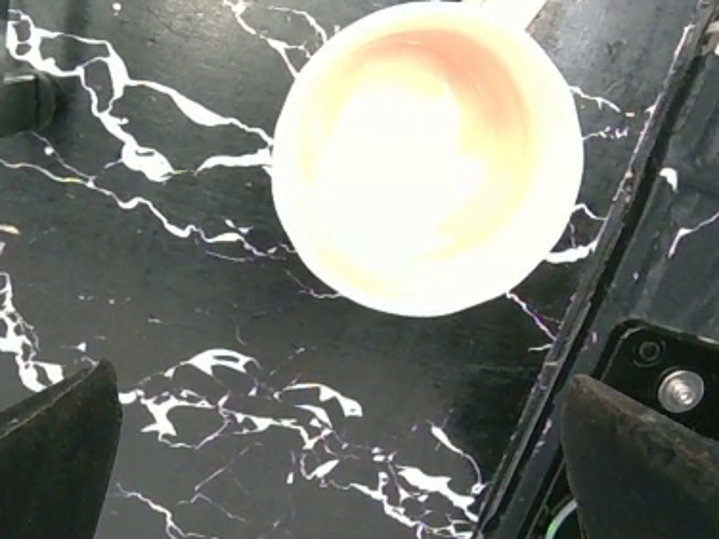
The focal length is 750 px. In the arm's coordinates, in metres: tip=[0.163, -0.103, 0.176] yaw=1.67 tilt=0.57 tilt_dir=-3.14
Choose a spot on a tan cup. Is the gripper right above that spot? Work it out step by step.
Tan cup: pixel (429, 157)
Spot straight below the gripper: (327, 287)
Offset right in the image ≈ 0.043 m
Offset up in the image ≈ 0.026 m
Image right, in the arm's axes = (cos(yaw), sin(yaw)) = (cos(1.67), sin(1.67)) = (-0.099, 0.995)
Image up, in the arm's axes = (-sin(yaw), cos(yaw)) = (-0.995, -0.099)
Move = offset right * image right + offset up * image up = 0.043 * (-0.099, 0.995) + 0.026 * (-0.995, -0.099) = (-0.030, 0.040) m
Target = tip + move = (0.163, -0.103) + (-0.030, 0.040) = (0.133, -0.063) m
Length of the move = sqrt((-0.030)^2 + 0.040^2) = 0.050 m
Lined up (within 0.02 m)? 0.050 >= 0.02, so no
